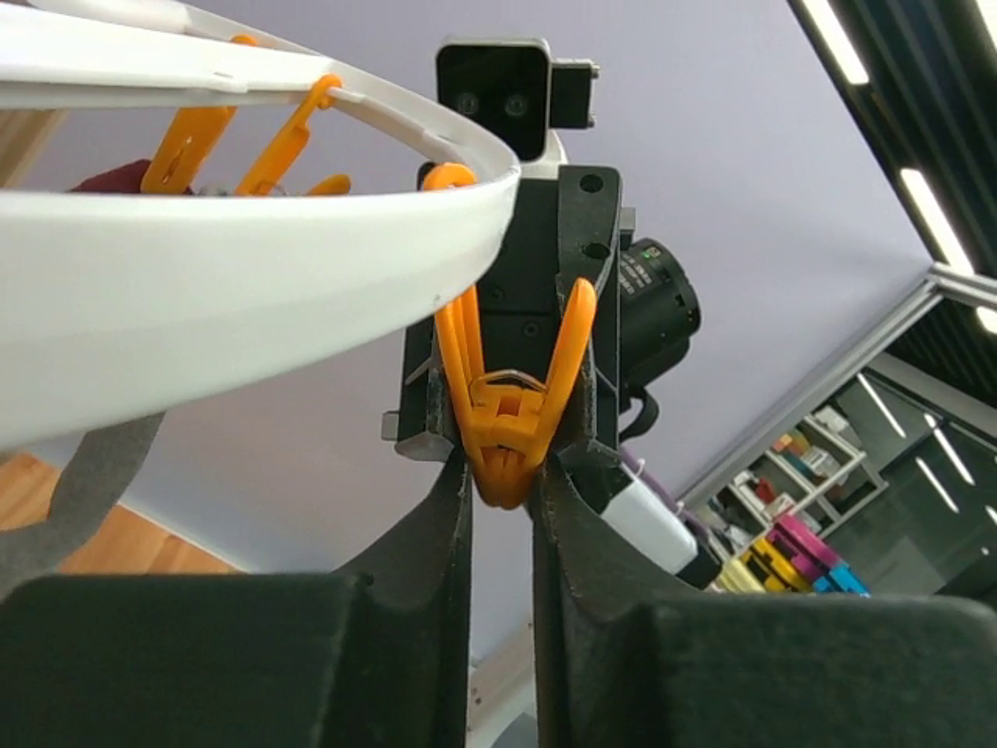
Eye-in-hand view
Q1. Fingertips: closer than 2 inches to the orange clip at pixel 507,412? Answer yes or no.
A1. yes

